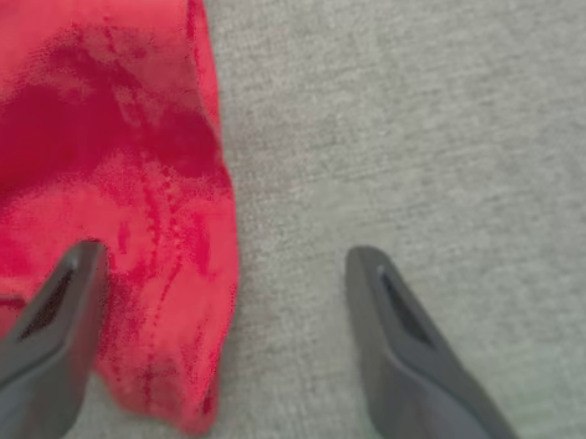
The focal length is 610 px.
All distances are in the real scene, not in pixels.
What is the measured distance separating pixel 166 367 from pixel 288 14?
8.6 centimetres

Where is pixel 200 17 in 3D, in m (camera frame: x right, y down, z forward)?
(-0.021, -0.046, 0.139)

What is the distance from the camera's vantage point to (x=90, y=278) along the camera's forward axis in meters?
0.093

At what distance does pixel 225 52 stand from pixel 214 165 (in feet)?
0.105

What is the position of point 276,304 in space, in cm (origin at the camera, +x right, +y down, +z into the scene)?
(-0.3, 1.5, 10.7)

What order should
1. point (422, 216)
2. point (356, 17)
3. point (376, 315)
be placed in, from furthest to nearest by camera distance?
1. point (356, 17)
2. point (422, 216)
3. point (376, 315)

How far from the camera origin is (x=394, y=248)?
0.110m

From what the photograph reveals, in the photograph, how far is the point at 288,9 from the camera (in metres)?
0.142

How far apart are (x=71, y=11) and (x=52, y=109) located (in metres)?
0.019

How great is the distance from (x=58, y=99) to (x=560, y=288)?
98 mm

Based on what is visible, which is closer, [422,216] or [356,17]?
[422,216]

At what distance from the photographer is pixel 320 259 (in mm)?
110

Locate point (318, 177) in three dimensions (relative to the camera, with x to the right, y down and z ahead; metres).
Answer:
(0.005, -0.008, 0.118)

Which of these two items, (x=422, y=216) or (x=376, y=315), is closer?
(x=376, y=315)

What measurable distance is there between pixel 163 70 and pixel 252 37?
3.2 cm

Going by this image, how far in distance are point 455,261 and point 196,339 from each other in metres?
0.047

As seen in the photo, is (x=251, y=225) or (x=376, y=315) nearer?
(x=376, y=315)

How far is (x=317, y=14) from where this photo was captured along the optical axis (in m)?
0.140

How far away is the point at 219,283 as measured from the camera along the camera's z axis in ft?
0.353

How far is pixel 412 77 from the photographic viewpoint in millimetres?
128

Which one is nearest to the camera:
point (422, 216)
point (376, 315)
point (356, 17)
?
point (376, 315)

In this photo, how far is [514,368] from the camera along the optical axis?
100mm

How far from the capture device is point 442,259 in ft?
0.357
